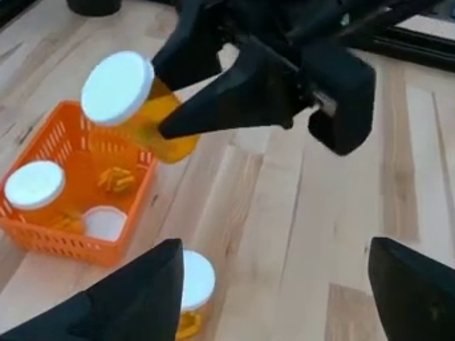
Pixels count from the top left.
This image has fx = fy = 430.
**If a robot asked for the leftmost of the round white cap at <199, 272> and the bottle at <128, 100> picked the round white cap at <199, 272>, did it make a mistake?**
yes

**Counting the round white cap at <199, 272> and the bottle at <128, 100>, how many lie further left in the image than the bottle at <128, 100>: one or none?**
none

